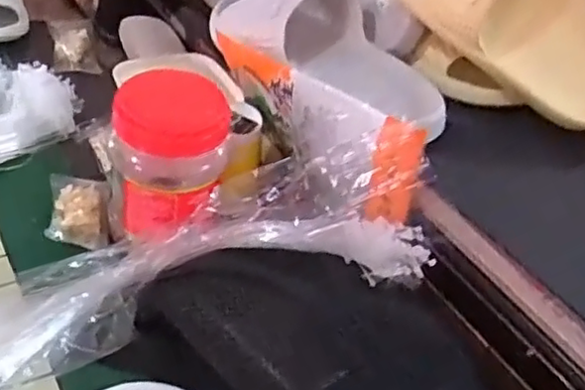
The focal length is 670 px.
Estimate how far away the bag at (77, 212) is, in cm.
57.3
